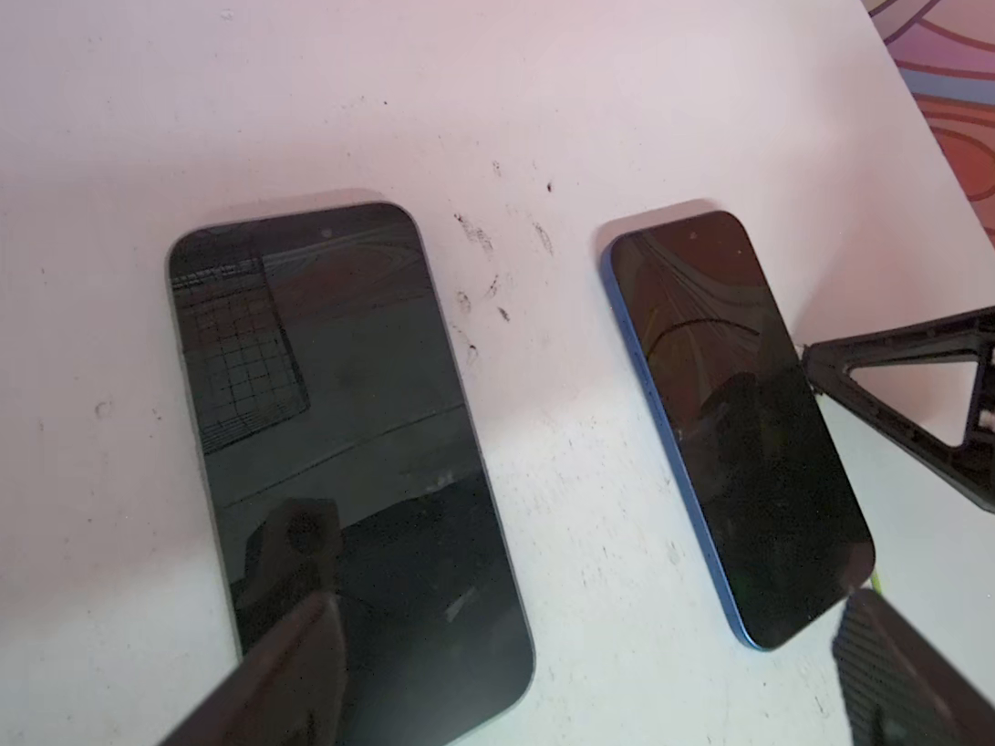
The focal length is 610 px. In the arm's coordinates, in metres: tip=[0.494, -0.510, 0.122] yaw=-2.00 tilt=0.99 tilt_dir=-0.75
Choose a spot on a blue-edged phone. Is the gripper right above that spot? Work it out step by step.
Blue-edged phone: pixel (762, 481)
Where the gripper would land: (437, 615)
Gap right in the image ≈ 0.117 m
Gap up in the image ≈ 0.042 m
Image right, in the arm's axes = (cos(yaw), sin(yaw)) = (cos(-2.00), sin(-2.00)) = (-0.416, -0.909)
Image up, in the arm's axes = (-sin(yaw), cos(yaw)) = (0.909, -0.416)
Move = gap right · image right + gap up · image up = 0.117 · (-0.416, -0.909) + 0.042 · (0.909, -0.416) = (-0.010, -0.124) m
New position = tip + move = (0.494, -0.510) + (-0.010, -0.124) = (0.484, -0.634) m
Distance to move = √((-0.010)² + (-0.124)²) = 0.124 m
Lined up (within 0.02 m)? 0.124 ≥ 0.02, so no
